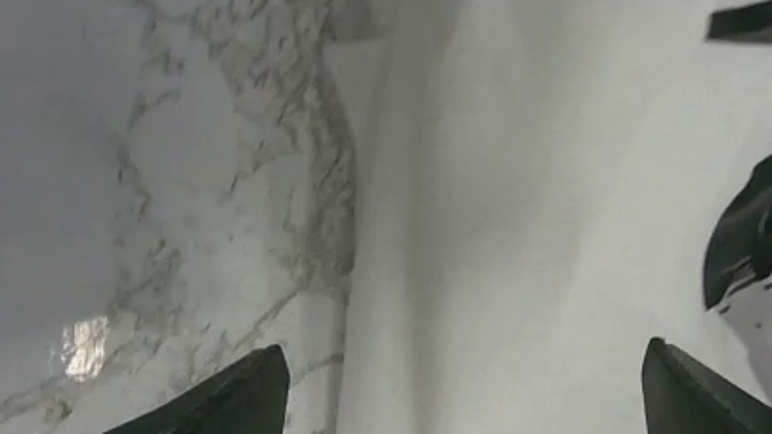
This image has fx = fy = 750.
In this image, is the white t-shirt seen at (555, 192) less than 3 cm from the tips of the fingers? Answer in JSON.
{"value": false}
